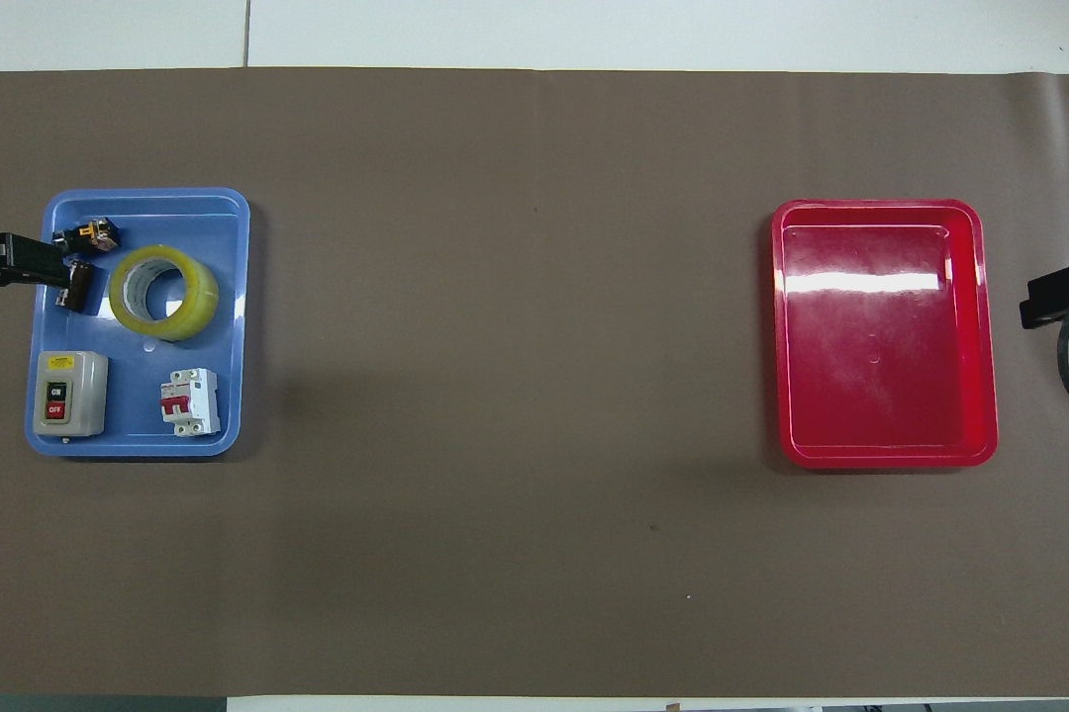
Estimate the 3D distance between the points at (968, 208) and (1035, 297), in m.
0.47
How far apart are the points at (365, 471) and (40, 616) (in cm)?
42.1
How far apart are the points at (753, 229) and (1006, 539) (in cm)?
49.3
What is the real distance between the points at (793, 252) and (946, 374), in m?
0.24
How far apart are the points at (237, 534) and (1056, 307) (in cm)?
83.4
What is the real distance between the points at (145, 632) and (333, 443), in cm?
31.2
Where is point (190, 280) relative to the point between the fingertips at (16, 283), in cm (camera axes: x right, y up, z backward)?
5.6, 2.6, -20.6
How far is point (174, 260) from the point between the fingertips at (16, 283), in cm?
22.4
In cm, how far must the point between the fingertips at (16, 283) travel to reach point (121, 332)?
22.5
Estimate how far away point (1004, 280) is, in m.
0.87
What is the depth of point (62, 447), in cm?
80.9
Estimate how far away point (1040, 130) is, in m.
0.88
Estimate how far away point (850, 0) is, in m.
0.92
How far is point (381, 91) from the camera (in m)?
0.89
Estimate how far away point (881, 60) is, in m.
0.90
